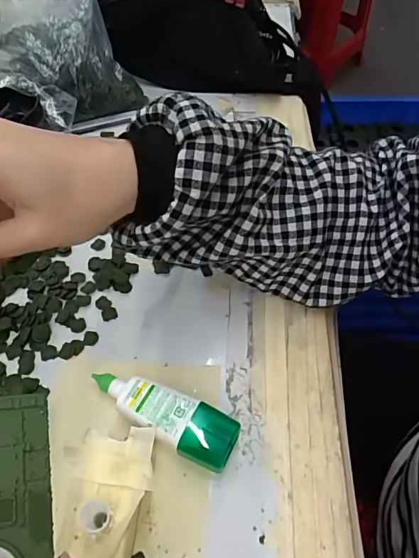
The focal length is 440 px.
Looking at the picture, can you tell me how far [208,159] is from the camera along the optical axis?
0.231 m

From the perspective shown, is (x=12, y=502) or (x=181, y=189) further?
(x=181, y=189)

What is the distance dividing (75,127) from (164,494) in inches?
13.79

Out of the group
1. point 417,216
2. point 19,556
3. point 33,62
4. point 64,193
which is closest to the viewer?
point 19,556

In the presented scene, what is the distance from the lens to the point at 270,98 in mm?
484

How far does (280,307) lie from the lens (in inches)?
12.95

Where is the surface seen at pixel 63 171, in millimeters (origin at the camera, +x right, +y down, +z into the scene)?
(-73, -54, 217)

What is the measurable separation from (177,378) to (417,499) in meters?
0.202

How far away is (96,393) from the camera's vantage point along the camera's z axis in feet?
0.954

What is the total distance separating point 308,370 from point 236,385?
0.170 feet

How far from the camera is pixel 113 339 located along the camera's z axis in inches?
12.45

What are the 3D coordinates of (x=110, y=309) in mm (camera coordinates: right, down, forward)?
(-75, 23, 329)

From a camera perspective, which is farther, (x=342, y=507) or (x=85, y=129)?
(x=85, y=129)

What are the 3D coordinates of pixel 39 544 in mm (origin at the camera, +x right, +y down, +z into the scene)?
(-62, 97, 158)

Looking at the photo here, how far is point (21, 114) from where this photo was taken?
1.348ft

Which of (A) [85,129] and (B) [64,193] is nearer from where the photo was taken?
(B) [64,193]

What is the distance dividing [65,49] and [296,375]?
35.9cm

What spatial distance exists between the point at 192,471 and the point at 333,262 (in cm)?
16.9

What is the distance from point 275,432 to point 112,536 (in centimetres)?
11.6

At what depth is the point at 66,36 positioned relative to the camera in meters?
0.409

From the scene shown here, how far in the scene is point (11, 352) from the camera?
1.006ft

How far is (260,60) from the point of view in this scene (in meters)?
0.468

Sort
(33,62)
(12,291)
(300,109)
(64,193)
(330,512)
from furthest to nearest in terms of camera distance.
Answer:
1. (300,109)
2. (33,62)
3. (12,291)
4. (330,512)
5. (64,193)
